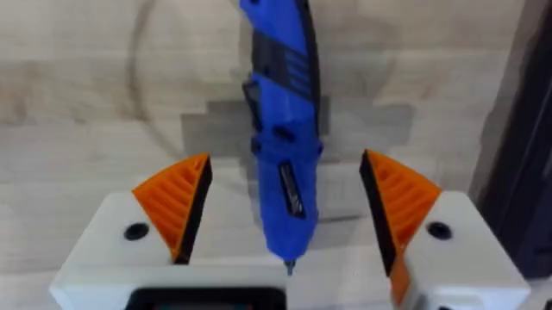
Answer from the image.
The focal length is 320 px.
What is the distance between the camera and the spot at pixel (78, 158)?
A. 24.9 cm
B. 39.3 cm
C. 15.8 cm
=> A.
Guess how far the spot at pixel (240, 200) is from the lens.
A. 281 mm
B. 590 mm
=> A.
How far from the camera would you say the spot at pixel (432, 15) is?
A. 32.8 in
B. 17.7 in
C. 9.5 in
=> C.
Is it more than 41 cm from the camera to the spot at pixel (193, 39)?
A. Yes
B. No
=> B.
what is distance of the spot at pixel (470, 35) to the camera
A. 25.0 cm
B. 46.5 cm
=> A.
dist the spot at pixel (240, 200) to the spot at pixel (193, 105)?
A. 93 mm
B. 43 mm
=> A.
